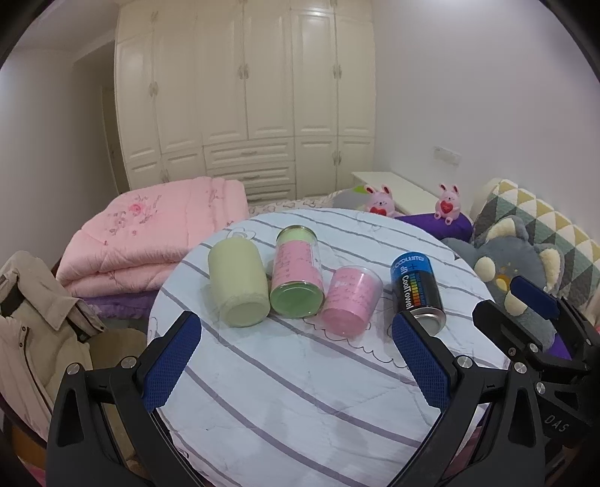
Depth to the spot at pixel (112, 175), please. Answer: 253 cm
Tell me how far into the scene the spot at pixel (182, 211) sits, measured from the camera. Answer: 102 cm
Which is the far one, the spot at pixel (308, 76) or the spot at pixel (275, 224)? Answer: the spot at pixel (308, 76)
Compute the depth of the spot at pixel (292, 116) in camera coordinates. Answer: 176 cm
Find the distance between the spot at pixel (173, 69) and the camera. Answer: 130 cm
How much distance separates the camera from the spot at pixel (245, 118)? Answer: 170 cm
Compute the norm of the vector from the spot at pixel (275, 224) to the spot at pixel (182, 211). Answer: 73 cm
